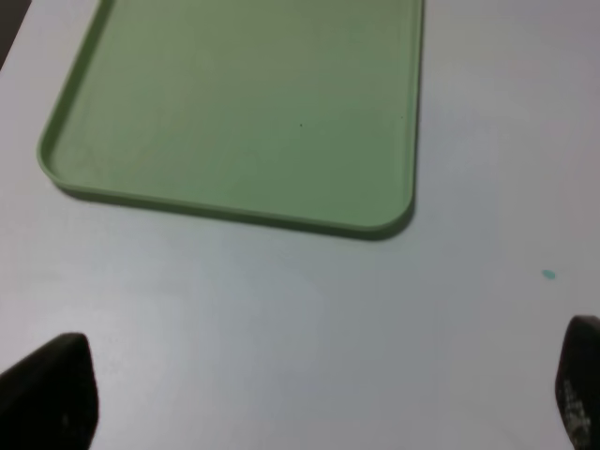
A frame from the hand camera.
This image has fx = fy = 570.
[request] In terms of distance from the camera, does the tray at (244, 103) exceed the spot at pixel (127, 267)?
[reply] Yes.
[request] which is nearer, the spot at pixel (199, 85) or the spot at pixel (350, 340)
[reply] spot at pixel (350, 340)
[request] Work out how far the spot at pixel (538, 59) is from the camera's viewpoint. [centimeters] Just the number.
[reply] 47.9
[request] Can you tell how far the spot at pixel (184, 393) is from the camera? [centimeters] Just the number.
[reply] 34.2
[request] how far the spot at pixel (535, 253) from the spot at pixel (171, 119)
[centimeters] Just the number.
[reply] 28.2
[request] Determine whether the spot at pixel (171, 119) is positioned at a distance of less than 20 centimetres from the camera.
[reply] No.
